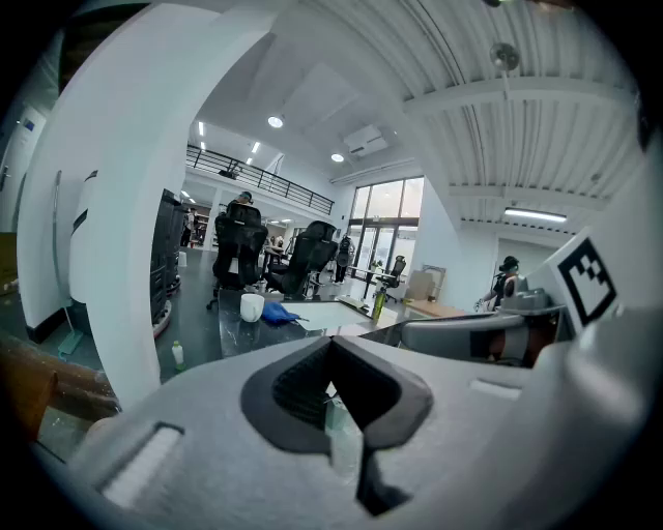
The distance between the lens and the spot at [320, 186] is 725 cm.
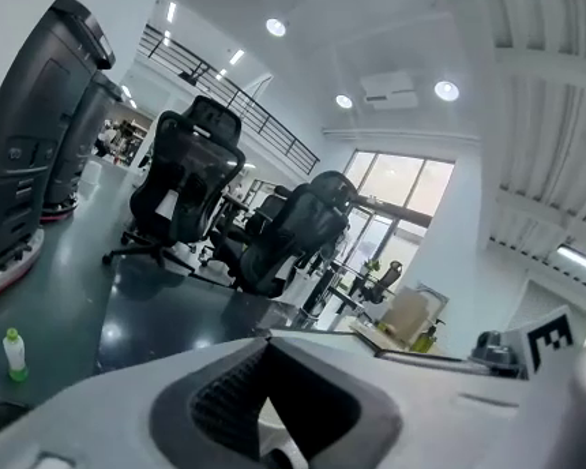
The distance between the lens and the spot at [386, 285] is 355 cm.
